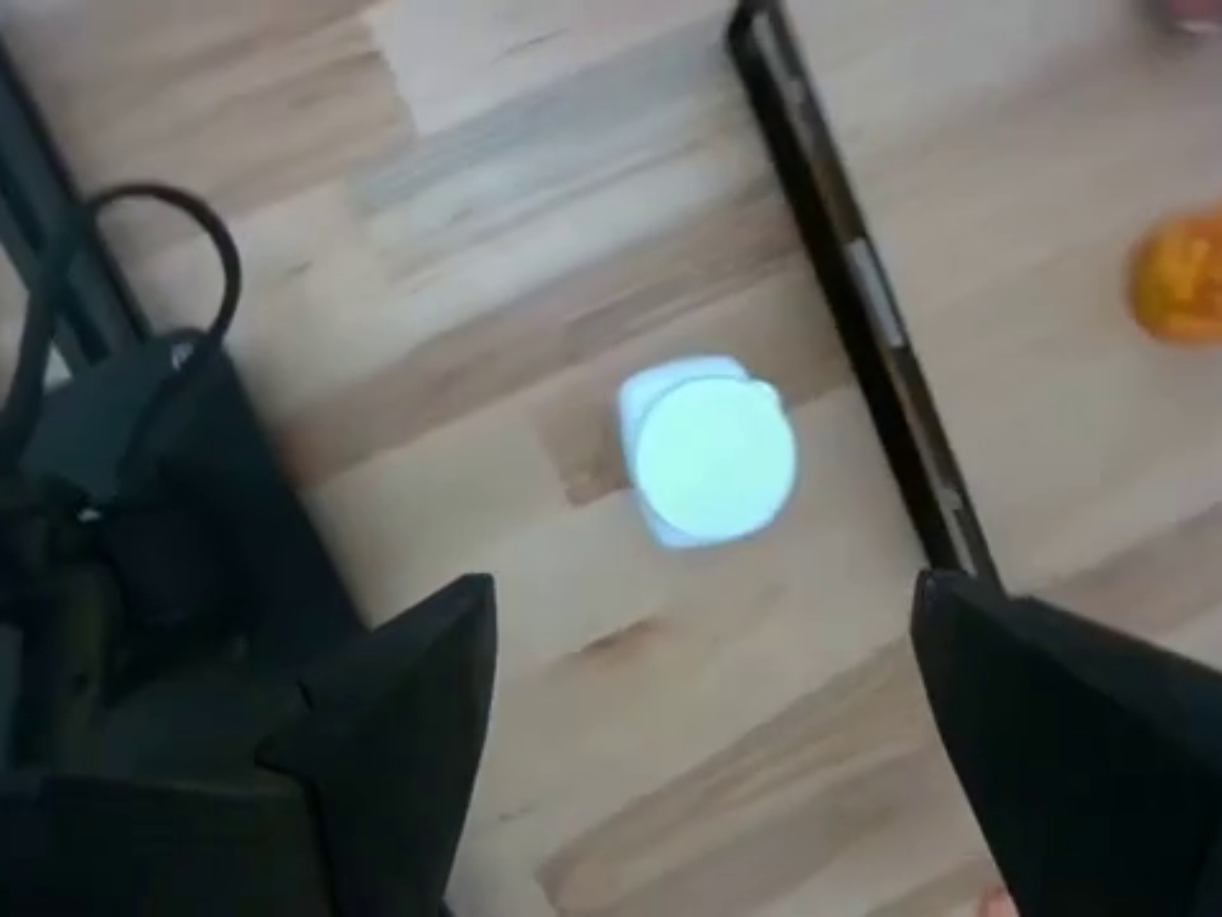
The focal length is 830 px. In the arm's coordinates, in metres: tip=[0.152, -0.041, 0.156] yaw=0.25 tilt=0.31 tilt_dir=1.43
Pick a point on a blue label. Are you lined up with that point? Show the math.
Blue label: at (703, 454)
Going straight down, the gripper lands at: (600, 489)
Error right in the image ≈ 0.019 m
Error up in the image ≈ 0.016 m
Image right, in the arm's axes = (cos(yaw), sin(yaw)) = (cos(0.25), sin(0.25)) = (0.969, 0.247)
Image up, in the arm's axes = (-sin(yaw), cos(yaw)) = (-0.247, 0.969)
Move = error right × image right + error up × image up = 0.019 × (0.969, 0.247) + 0.016 × (-0.247, 0.969) = (0.014, 0.020) m
New position = tip + move = (0.152, -0.041) + (0.014, 0.020) = (0.166, -0.021) m
Distance to move = √(0.014² + 0.020²) = 0.024 m
Lined up (within 0.02 m)? 0.024 ≥ 0.02, so no
